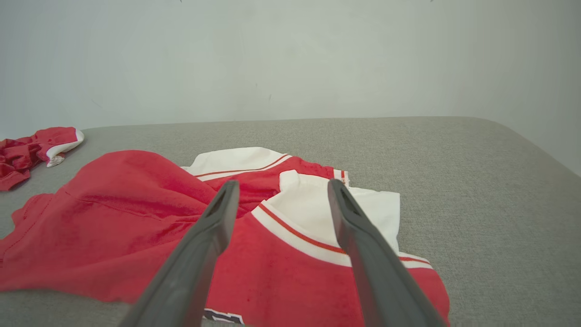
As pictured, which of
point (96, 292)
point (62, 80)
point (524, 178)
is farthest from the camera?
point (62, 80)

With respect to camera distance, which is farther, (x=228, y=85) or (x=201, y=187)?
(x=228, y=85)

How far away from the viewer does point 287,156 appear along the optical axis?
30.1cm

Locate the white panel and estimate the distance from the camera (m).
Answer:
(308, 210), 0.213 m

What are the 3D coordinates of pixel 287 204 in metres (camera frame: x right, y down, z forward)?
(-0.005, 0.023, 0.215)

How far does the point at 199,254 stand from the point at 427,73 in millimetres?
663

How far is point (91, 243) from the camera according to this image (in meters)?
0.21

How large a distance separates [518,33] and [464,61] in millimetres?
121

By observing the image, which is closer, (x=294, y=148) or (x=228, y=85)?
(x=294, y=148)

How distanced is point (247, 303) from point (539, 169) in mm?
405

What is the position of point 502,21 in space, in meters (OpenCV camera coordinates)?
(0.467, -0.355, 0.460)

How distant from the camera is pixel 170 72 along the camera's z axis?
614 mm

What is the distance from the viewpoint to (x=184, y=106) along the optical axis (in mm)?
668

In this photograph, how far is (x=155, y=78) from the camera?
24.71 inches

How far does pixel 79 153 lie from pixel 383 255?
55.5cm

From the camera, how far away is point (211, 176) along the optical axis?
0.26 m

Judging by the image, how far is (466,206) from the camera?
0.775ft

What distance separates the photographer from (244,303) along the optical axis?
17.2cm
